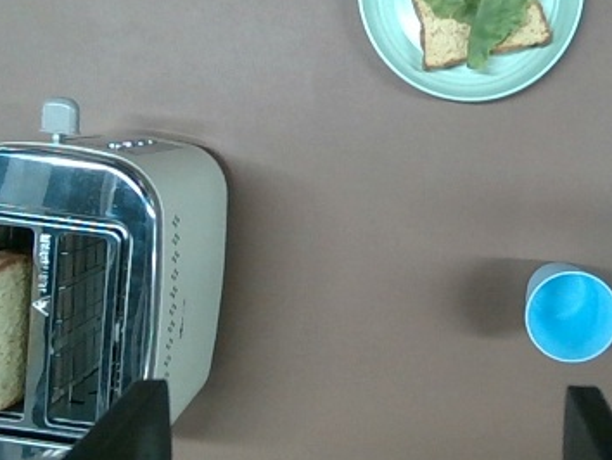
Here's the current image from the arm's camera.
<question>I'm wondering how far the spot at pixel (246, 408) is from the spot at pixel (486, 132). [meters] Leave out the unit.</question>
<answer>0.356</answer>
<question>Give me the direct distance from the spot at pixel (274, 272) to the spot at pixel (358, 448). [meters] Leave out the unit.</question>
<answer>0.193</answer>
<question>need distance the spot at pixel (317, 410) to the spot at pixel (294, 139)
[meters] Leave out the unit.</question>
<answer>0.265</answer>
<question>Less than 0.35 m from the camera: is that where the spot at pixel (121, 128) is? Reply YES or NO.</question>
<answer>NO</answer>
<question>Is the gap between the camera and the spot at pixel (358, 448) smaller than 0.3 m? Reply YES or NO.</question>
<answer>NO</answer>
